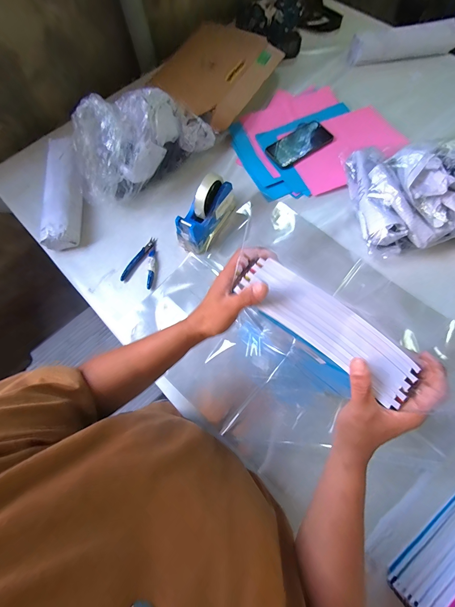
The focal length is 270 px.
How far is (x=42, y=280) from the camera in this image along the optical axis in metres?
1.147

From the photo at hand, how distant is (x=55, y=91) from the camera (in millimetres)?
775

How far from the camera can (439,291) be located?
22.50 inches

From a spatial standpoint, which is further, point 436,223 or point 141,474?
point 436,223

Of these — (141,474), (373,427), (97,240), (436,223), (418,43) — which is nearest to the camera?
(141,474)

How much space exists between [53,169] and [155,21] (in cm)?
61.3

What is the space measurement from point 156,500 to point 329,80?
1041 millimetres

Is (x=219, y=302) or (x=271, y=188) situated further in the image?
(x=271, y=188)

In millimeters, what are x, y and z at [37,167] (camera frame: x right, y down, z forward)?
(-499, -358, 704)

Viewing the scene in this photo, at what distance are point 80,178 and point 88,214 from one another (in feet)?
0.261

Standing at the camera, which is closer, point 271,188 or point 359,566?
point 359,566

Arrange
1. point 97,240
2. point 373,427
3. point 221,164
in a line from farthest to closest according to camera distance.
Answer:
1. point 221,164
2. point 97,240
3. point 373,427

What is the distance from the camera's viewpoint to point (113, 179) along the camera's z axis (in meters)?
0.541

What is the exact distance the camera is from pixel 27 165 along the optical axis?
70.7 cm

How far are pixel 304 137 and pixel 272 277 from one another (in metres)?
0.585

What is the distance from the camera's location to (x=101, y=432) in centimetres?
26.1

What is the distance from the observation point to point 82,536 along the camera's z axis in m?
0.173

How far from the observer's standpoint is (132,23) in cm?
75.0

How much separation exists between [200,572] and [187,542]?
0.020m

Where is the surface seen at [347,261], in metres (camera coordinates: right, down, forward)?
(0.268, -0.094, 0.598)

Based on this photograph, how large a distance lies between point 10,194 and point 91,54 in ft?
1.581

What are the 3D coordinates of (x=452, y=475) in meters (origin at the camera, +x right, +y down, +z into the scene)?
(0.381, 0.291, 0.452)

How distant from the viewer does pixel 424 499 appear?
453mm
